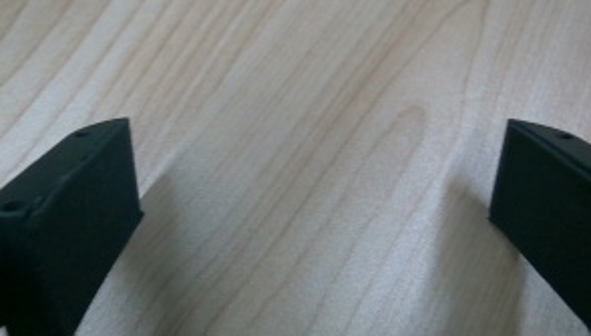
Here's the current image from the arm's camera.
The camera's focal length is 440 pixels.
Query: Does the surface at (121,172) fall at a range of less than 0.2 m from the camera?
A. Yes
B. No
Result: A.
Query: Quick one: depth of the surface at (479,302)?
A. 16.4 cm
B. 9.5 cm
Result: B.
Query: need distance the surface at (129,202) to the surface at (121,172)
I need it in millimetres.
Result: 8 mm.
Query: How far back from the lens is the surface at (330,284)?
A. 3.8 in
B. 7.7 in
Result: A.
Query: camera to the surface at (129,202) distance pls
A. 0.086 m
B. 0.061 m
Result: A.
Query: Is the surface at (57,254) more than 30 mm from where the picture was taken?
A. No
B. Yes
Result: B.
